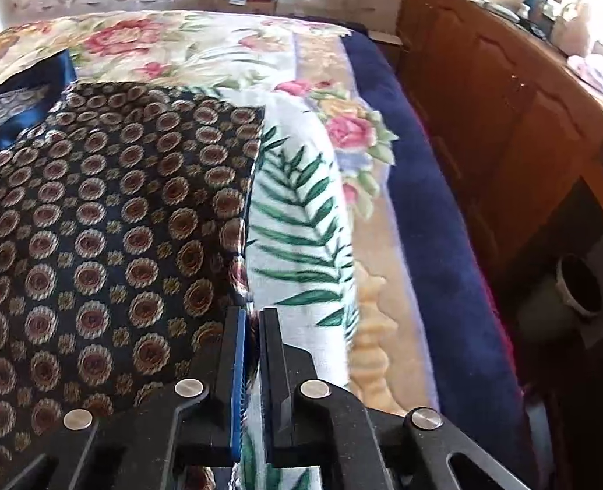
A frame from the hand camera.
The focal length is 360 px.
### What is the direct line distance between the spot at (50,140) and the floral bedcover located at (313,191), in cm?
17.6 cm

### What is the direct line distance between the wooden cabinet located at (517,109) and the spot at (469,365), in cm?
93.6 cm

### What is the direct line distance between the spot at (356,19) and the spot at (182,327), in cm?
203.1 cm

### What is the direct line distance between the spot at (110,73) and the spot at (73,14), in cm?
134.0 cm

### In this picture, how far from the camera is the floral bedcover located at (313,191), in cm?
20.5 cm

